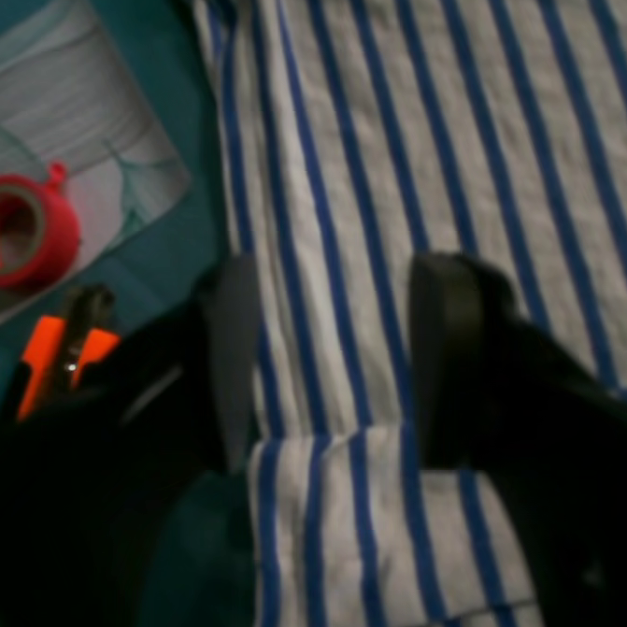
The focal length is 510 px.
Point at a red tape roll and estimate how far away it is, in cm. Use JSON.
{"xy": [14, 231], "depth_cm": 22.1}
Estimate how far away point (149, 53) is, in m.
0.223
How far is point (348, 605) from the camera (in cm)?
15.5
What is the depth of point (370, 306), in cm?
18.9
